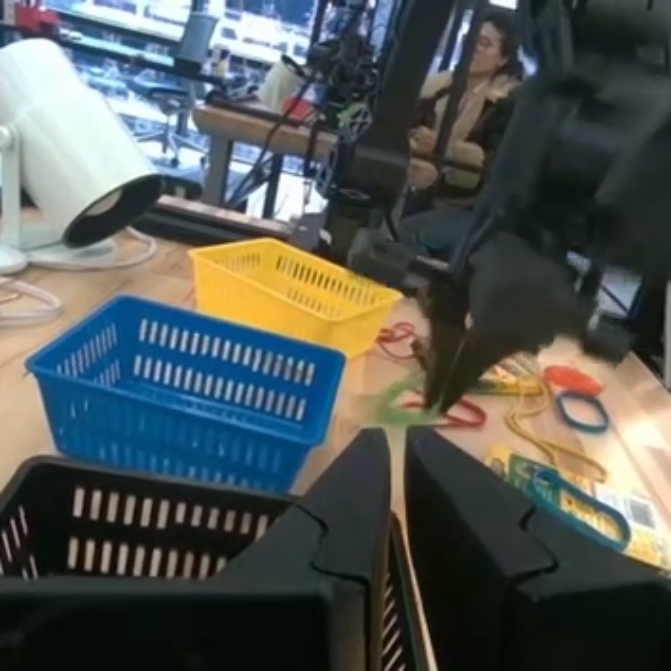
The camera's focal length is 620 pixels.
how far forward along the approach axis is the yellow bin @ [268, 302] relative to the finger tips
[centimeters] 35.5 cm
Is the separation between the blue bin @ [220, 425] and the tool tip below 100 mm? No
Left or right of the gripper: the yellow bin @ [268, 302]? Left
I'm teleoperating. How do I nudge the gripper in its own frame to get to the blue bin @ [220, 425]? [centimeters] Left by 7.1 cm, down by 8.2 cm and forward by 17.1 cm
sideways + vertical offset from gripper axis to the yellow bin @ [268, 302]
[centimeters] Left by 7.0 cm and down by 7.2 cm
